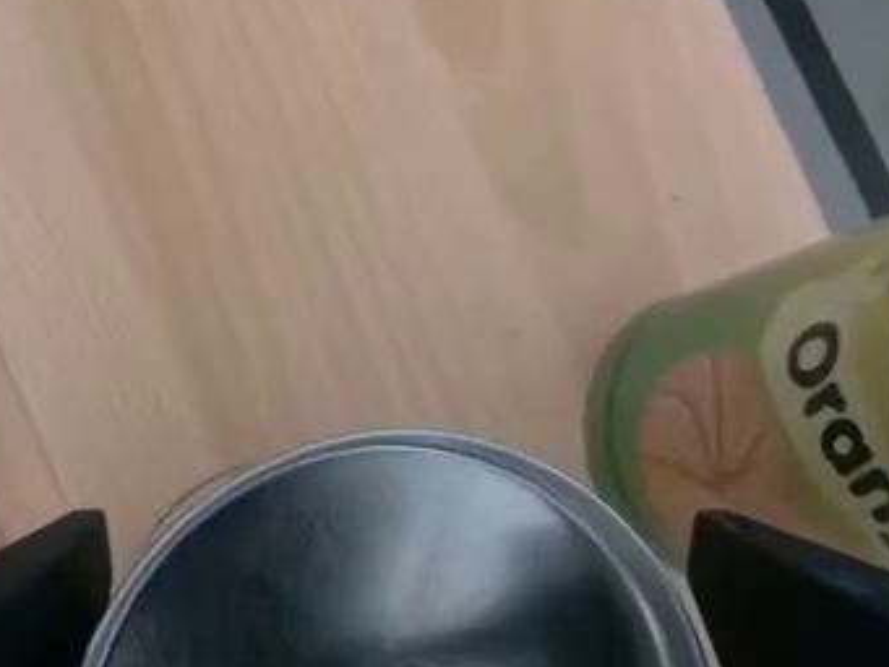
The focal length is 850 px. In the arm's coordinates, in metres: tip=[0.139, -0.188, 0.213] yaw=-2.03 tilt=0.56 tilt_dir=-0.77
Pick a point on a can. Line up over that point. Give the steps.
Can: pixel (392, 665)
Where the gripper would land: (416, 539)
Offset right in the picture ≈ -0.008 m
Offset up in the picture ≈ -0.013 m
Picture right, in the arm's axes = (cos(yaw), sin(yaw)) = (cos(-2.03), sin(-2.03)) = (-0.443, -0.896)
Picture up, in the arm's axes = (-sin(yaw), cos(yaw)) = (0.896, -0.443)
Move = offset right · picture right + offset up · picture up = -0.008 · (-0.443, -0.896) + (-0.013) · (0.896, -0.443) = (-0.008, 0.013) m
Goal = tip + move = (0.139, -0.188) + (-0.008, 0.013) = (0.131, -0.175) m
Length of the move = √((-0.008)² + 0.013²) = 0.015 m
Lined up before moving (within 0.02 m)? 0.015 < 0.02, so yes
